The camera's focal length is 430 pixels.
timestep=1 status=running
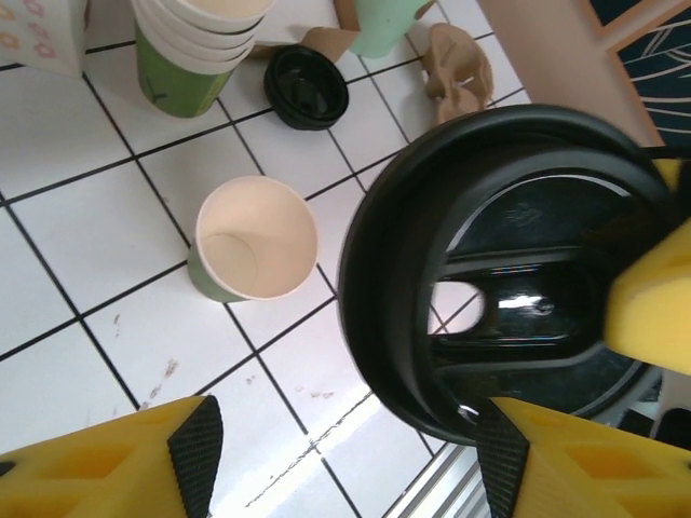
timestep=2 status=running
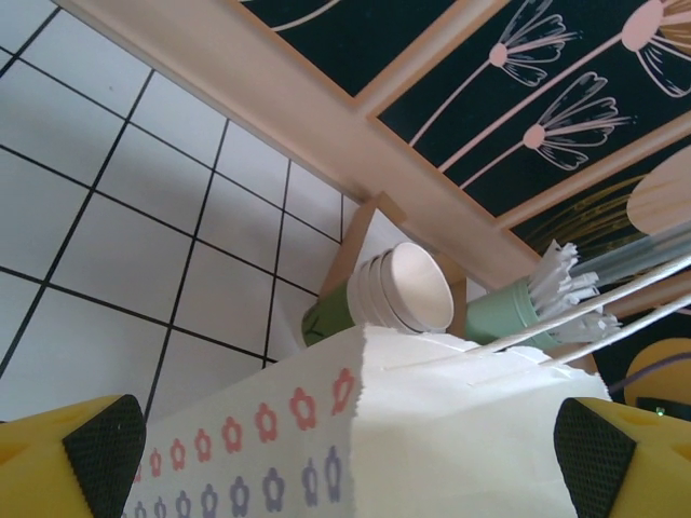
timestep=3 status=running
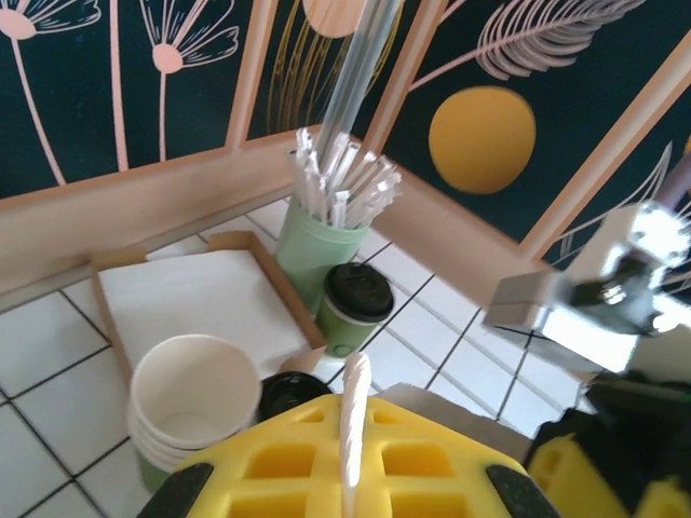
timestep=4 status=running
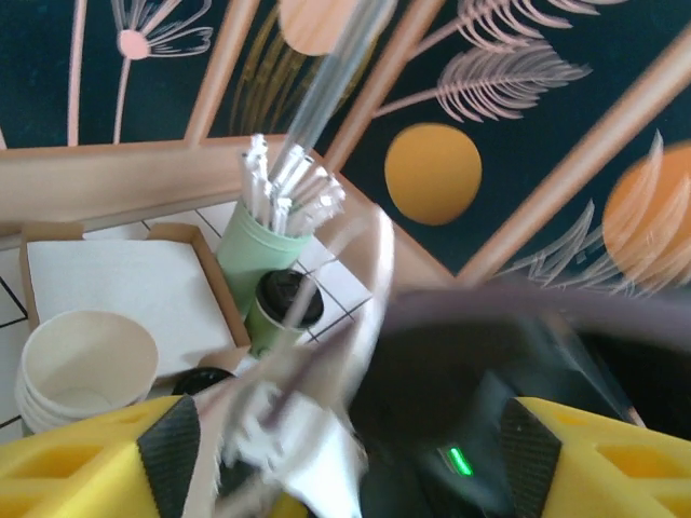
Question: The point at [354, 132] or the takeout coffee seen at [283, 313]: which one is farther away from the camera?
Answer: The point at [354, 132]

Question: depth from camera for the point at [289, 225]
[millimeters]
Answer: 510mm

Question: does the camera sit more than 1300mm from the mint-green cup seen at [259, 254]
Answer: No

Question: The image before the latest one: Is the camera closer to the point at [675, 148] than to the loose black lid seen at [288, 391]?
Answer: No

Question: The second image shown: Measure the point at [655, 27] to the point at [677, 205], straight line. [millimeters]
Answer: 364mm

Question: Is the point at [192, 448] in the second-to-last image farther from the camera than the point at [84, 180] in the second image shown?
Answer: No

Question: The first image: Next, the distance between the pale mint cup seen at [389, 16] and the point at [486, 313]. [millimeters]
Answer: 461mm

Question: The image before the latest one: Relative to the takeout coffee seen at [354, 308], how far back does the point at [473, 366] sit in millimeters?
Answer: 165mm

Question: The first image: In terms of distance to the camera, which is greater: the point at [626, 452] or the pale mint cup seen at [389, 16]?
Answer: The pale mint cup seen at [389, 16]

